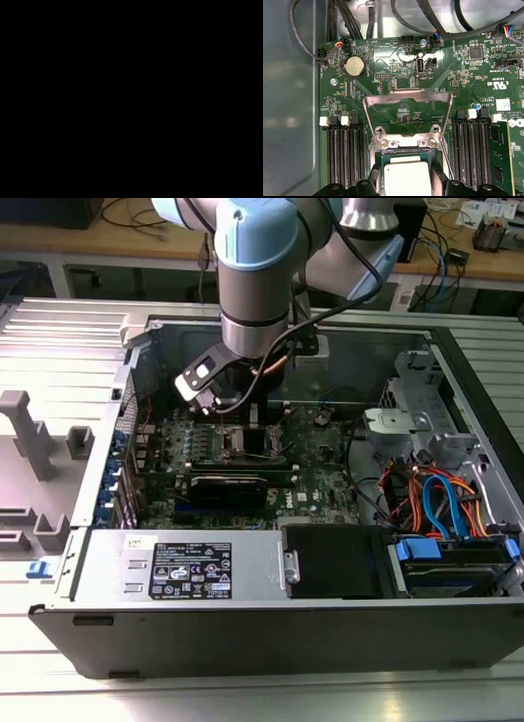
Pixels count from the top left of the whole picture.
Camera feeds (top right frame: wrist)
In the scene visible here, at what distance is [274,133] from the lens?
113 mm

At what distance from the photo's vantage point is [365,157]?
161mm

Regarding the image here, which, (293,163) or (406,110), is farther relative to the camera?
(406,110)

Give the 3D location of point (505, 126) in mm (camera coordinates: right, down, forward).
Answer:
(89, 20, 126)

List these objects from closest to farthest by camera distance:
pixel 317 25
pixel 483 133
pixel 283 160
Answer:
pixel 283 160 → pixel 483 133 → pixel 317 25

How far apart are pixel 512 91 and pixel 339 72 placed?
174 millimetres

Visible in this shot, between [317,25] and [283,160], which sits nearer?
[283,160]

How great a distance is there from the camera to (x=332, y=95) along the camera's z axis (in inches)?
6.63

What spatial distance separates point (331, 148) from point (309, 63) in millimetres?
87

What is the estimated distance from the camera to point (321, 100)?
0.169m

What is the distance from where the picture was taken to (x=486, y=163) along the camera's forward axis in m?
0.149

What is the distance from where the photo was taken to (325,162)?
16.2cm

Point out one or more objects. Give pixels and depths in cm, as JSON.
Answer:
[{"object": "cpu cover", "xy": [407, 95], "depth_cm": 16.1}, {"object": "coin battery", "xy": [355, 66], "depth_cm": 16.4}]

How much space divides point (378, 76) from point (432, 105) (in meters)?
0.062

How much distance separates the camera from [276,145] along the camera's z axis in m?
0.114

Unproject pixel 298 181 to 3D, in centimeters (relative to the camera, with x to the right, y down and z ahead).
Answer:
(-8.0, 6.9, 13.5)

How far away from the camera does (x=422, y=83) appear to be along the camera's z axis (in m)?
0.163

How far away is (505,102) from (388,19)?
0.153 m
